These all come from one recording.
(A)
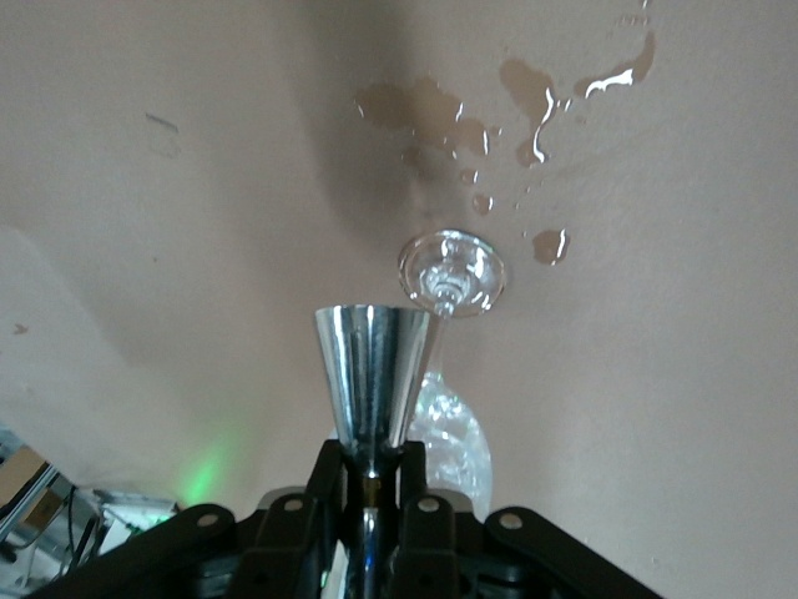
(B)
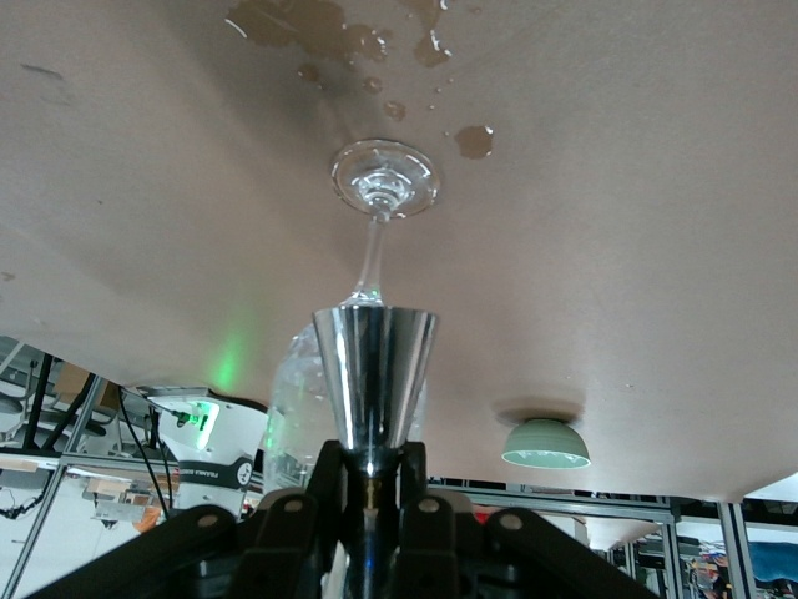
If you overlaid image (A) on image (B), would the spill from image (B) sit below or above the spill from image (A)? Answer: above
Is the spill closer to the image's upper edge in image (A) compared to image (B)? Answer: no
